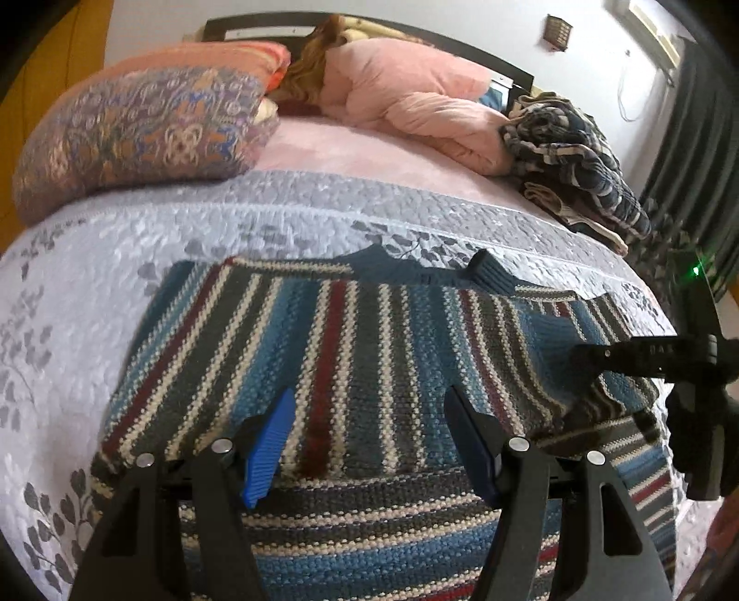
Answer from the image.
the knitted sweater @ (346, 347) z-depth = 18.5 cm.
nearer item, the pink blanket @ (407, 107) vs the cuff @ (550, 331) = The cuff.
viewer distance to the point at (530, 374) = 19.8 cm.
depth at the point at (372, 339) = 19.2 cm.
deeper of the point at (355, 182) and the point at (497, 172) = The point at (497, 172).
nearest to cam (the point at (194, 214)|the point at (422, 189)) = The point at (194, 214).
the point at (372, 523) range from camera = 12.3 cm.
